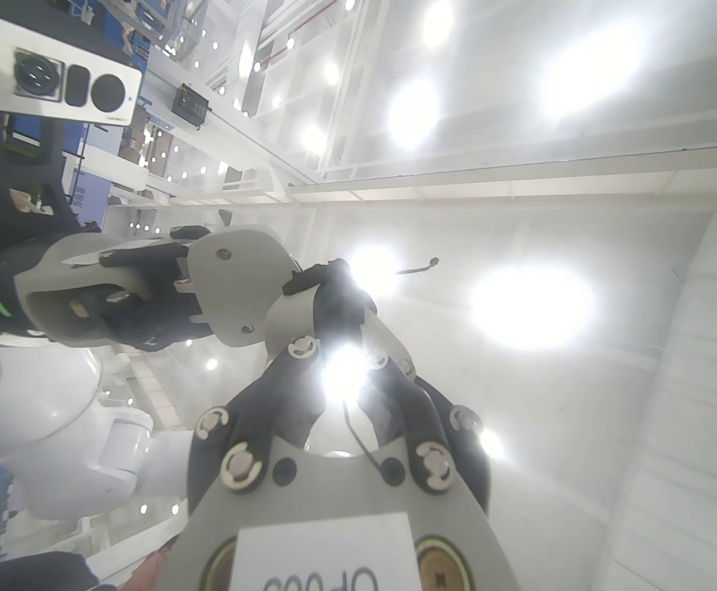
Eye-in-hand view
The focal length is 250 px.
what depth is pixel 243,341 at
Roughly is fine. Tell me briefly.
Pixel 243,341 sits 13 centimeters from the camera.

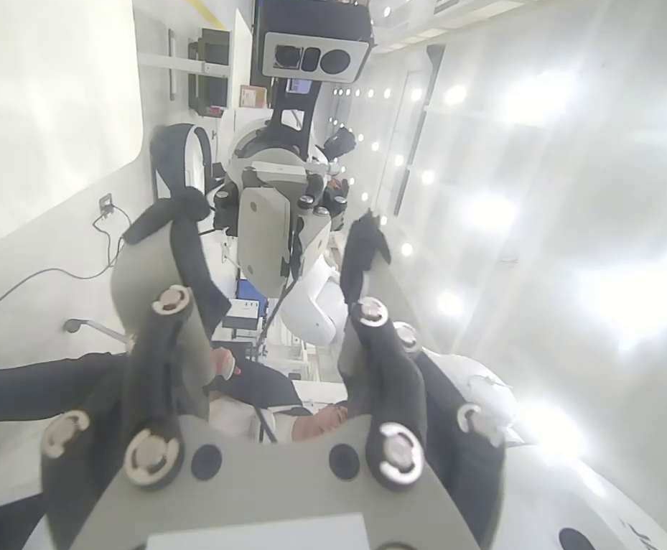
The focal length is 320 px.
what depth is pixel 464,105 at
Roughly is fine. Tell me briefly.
Pixel 464,105 sits 522 centimeters from the camera.

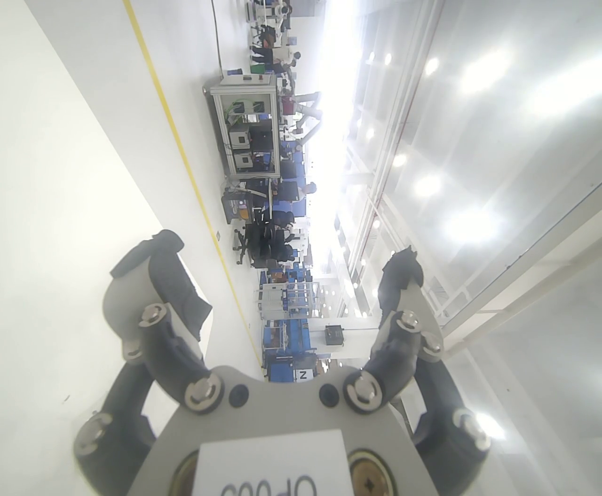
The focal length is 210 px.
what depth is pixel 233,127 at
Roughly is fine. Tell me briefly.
Pixel 233,127 sits 305 centimeters from the camera.

